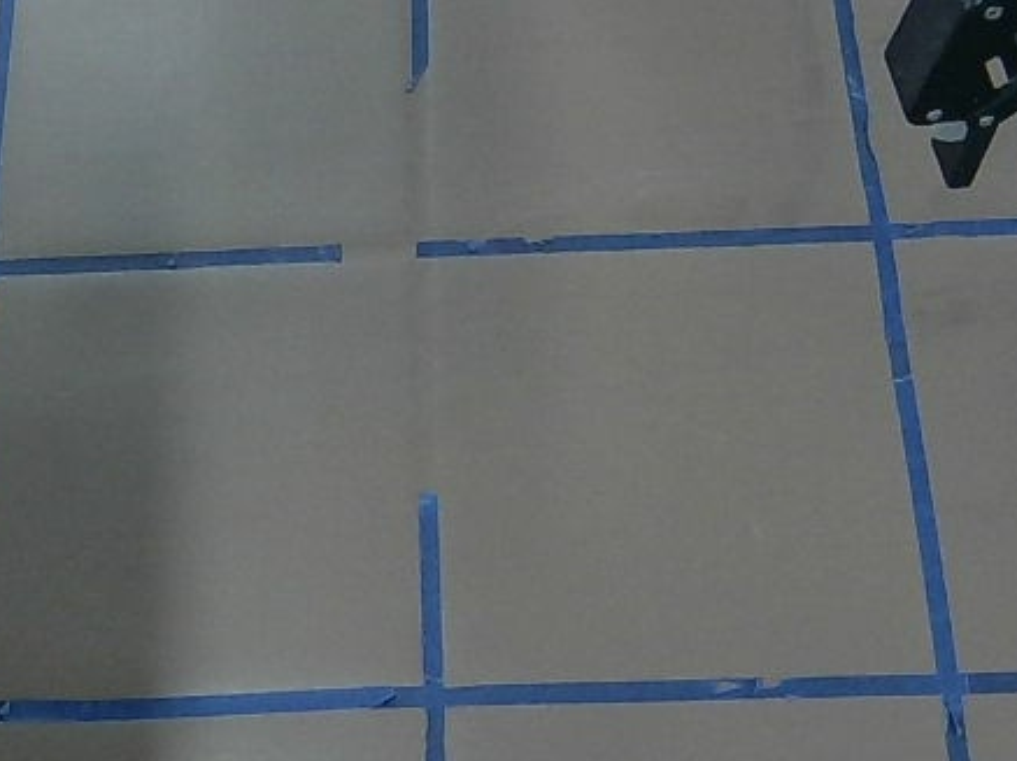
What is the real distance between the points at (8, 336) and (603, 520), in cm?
33.1
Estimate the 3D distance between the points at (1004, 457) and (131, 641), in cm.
44.9
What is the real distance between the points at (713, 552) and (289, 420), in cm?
22.5
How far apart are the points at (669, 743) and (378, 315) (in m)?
0.26
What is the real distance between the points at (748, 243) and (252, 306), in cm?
26.8
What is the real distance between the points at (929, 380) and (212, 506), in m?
0.37
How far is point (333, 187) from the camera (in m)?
0.90
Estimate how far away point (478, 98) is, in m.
0.92
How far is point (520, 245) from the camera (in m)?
0.88
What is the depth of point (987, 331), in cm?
84.8
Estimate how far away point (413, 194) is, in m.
0.90
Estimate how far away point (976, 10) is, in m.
0.46
